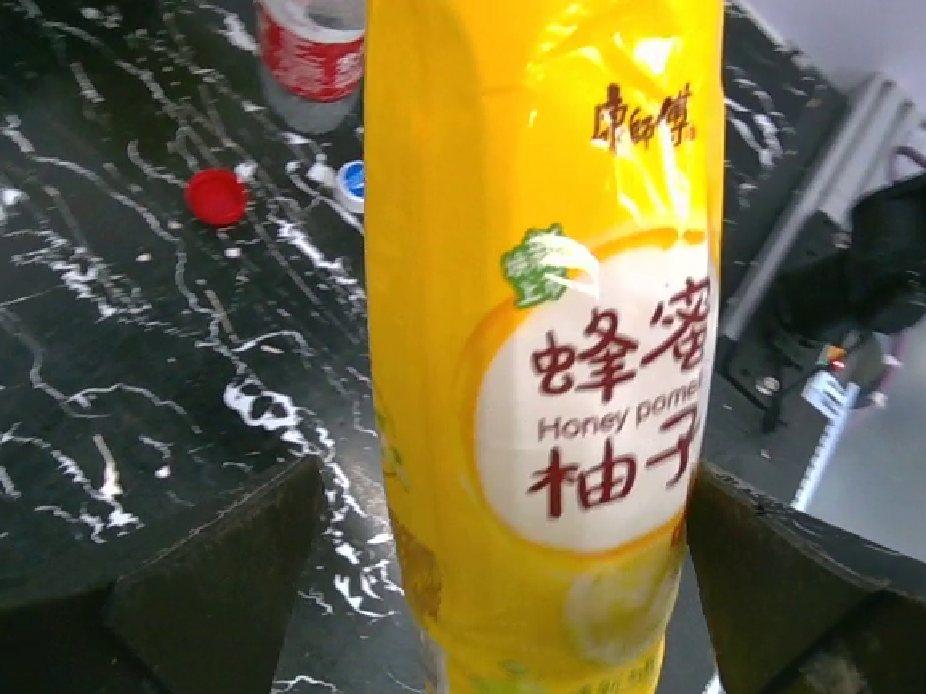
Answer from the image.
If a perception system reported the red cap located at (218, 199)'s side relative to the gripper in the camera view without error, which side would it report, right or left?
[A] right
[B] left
B
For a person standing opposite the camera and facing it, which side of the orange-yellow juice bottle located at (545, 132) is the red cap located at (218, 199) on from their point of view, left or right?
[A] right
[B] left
A
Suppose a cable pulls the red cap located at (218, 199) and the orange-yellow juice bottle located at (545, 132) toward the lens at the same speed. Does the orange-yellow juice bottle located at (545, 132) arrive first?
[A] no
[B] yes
B
